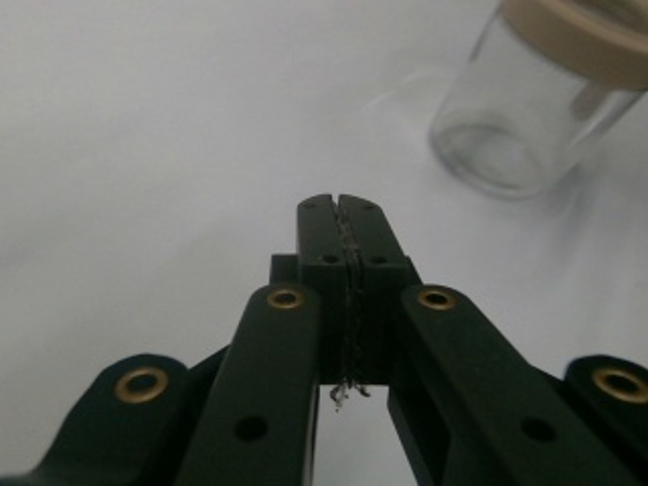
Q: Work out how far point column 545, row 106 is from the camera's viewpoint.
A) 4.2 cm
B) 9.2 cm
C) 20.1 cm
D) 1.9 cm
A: C
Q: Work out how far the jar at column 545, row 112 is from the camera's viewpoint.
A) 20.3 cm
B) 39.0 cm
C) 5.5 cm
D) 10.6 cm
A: A
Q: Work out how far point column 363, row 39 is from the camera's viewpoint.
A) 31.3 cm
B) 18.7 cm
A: A
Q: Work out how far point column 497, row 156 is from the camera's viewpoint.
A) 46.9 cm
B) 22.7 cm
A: B
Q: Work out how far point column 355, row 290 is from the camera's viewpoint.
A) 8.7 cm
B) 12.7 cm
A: A
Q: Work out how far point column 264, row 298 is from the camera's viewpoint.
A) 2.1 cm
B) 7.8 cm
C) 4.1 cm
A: B
